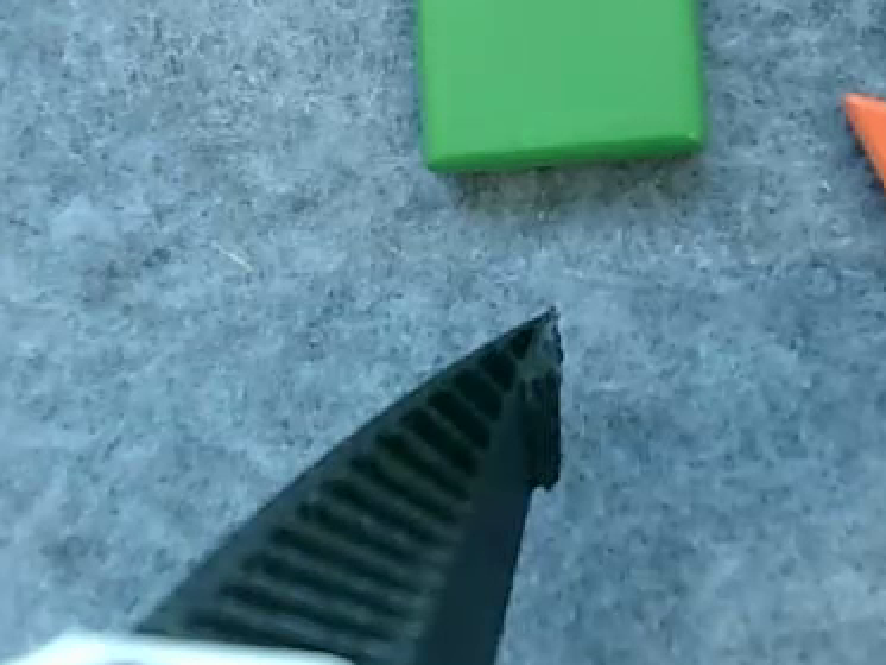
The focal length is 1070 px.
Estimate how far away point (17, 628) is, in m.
0.141
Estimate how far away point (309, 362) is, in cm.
13.9
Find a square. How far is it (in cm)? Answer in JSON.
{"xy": [559, 17], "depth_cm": 12.9}
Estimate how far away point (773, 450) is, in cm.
13.0
